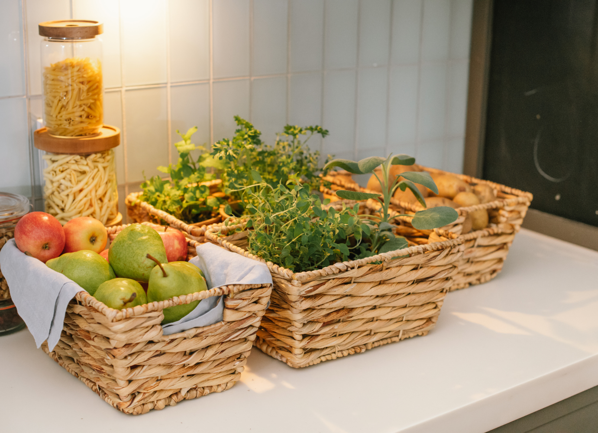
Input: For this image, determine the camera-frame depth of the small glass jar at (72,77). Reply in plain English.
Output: Roughly 1.37 meters from the viewpoint.
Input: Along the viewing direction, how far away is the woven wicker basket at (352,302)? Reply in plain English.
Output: Around 1.28 meters.
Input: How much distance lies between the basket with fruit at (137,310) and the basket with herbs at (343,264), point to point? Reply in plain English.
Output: I'd say 0.29 meters.
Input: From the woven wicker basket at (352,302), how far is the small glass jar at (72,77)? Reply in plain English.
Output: Roughly 0.53 meters.
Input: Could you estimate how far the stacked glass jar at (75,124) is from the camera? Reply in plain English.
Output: Somewhere near 1.39 meters.
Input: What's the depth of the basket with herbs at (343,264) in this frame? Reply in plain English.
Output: 1.25 meters or so.
